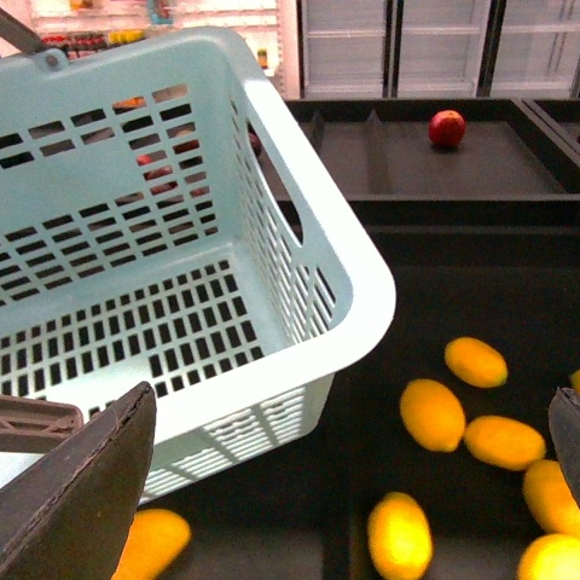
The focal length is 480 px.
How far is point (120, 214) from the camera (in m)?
0.407
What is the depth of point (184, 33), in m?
0.336
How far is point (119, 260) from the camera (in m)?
0.453
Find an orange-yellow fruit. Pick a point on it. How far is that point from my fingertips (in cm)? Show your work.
Where the fingertips would meet: at (351, 404), depth ≈ 10.0 cm
Orange-yellow fruit: at (502, 441), depth ≈ 49.3 cm
Ahead = object depth - fingertip depth = 49.3 - 10.0 = 39.3 cm
Right of the fingertips ≈ 18.6 cm
Down from the fingertips ≈ 12.8 cm
Total distance = √(ahead² + right² + down²) = √(39.3² + 18.6² + 12.8²) = 45.3 cm
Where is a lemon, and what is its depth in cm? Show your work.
Pixel: (398, 525)
Opposite edges: (367, 535), (430, 535)
Apparent span = 430 - 367 = 63 px
Real span ≈ 5.4 cm
Distance = focal length × real span / apparent span = 480 × 5.4 / 63 = 41.1 cm
